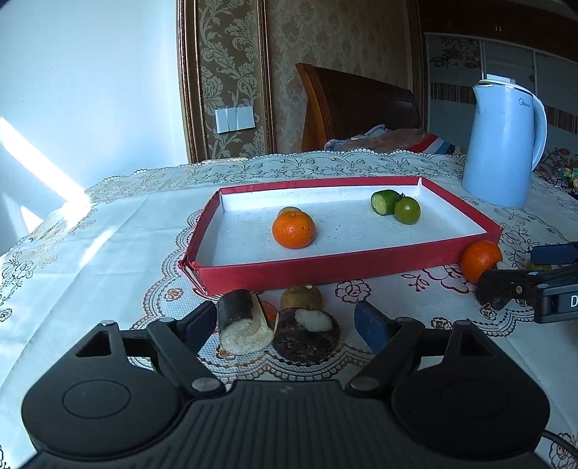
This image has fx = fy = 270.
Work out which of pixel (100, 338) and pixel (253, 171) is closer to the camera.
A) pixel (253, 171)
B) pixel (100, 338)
B)

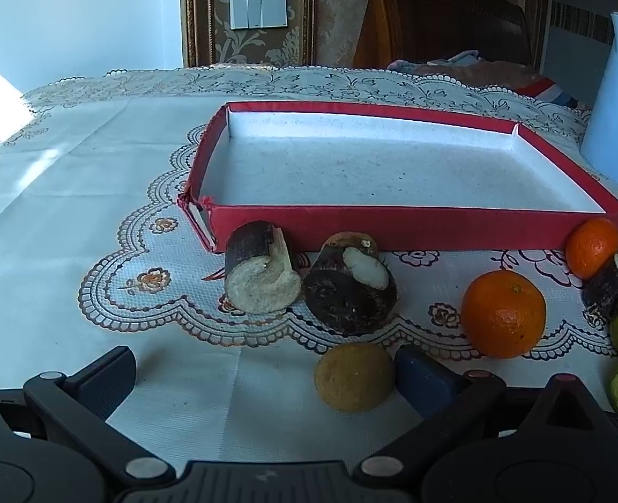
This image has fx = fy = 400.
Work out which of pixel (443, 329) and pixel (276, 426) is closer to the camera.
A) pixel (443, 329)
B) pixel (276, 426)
B)

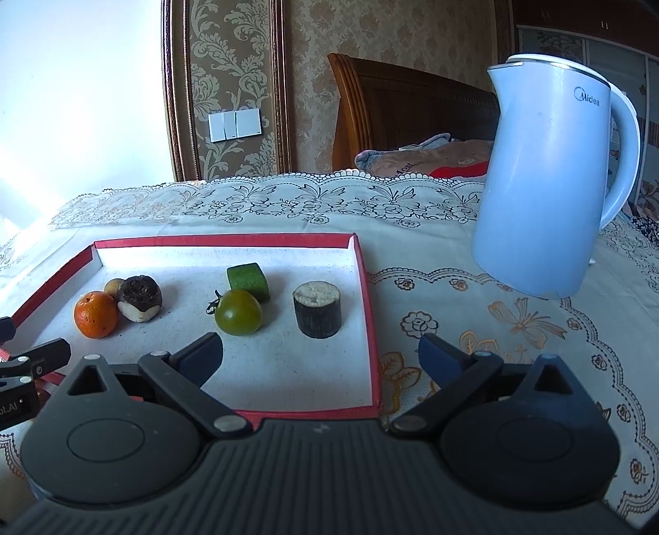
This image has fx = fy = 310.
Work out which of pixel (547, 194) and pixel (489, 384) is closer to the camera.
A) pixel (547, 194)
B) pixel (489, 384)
B)

